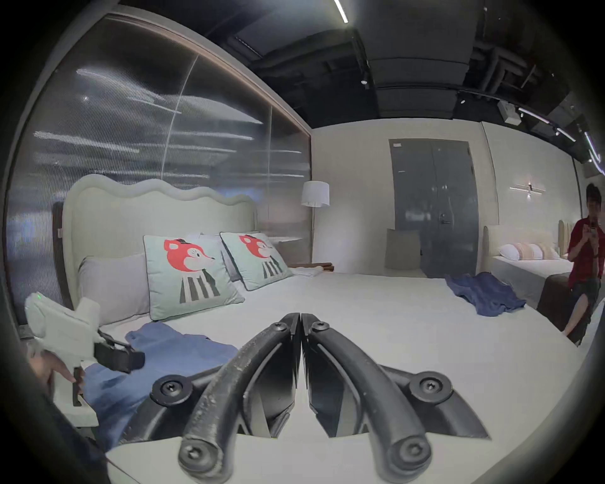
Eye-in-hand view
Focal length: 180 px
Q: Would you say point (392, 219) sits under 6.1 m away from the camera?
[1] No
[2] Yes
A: [2] Yes
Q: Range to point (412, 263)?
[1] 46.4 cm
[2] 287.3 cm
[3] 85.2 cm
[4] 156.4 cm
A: [4] 156.4 cm
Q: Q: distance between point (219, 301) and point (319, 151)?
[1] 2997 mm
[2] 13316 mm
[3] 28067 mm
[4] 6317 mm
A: [1] 2997 mm
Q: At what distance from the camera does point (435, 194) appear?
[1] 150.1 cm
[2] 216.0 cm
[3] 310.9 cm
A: [2] 216.0 cm
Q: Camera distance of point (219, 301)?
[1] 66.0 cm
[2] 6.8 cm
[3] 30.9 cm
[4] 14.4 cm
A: [1] 66.0 cm
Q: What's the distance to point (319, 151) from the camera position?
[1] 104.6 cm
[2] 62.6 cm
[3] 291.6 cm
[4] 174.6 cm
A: [3] 291.6 cm
